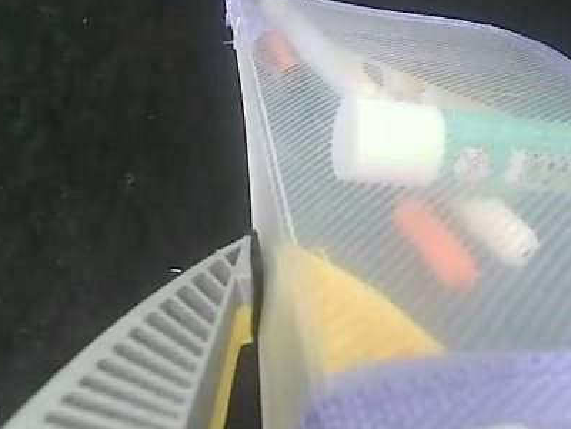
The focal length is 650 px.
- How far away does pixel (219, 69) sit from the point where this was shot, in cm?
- About 25.8 cm.
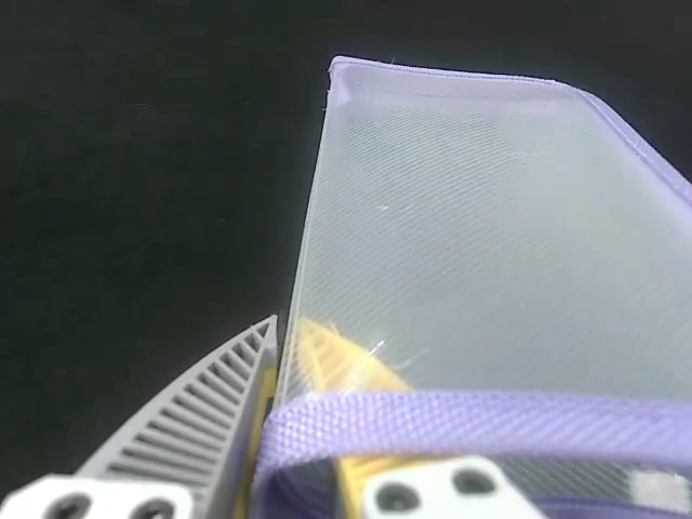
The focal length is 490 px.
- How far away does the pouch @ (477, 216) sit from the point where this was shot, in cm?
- About 21.8 cm.
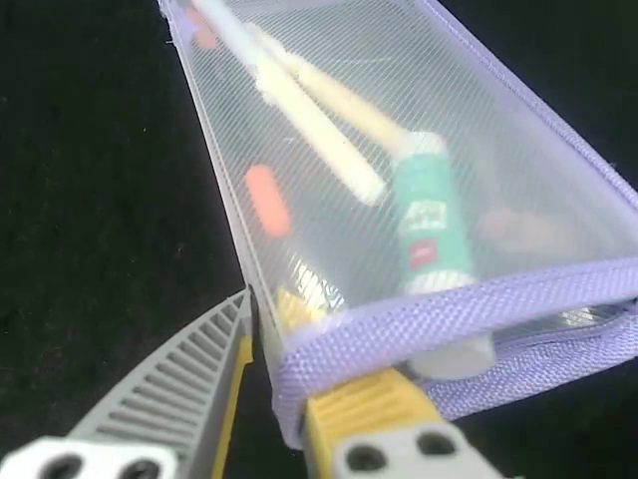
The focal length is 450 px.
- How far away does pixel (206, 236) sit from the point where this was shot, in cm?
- About 24.0 cm.
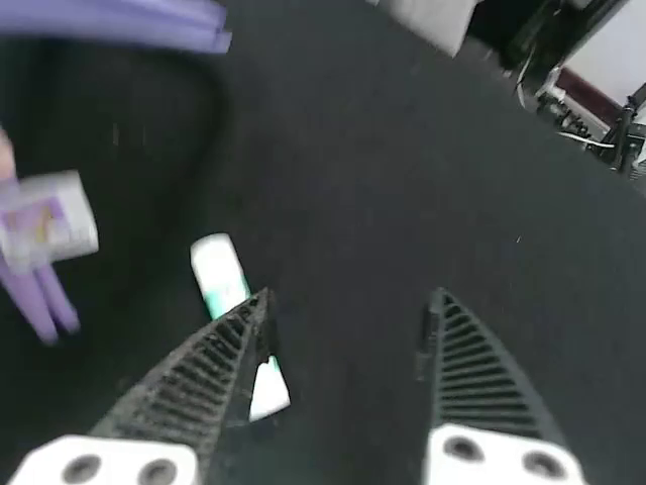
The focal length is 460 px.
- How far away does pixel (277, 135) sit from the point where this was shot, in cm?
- About 28.0 cm.
